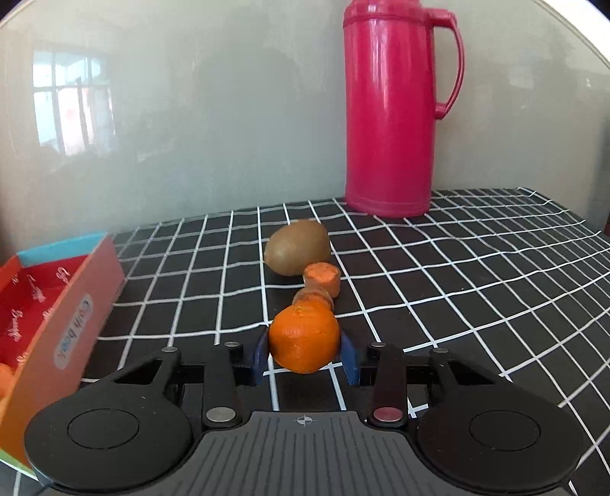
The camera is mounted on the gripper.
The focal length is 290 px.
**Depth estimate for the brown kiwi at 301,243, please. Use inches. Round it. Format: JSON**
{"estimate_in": 10}

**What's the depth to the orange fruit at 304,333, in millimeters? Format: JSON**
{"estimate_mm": 122}

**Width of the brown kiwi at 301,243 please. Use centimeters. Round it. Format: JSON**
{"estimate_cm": 4}

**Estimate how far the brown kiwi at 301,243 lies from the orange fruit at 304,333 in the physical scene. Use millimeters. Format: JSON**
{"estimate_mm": 132}

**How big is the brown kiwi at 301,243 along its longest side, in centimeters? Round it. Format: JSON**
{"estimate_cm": 6}

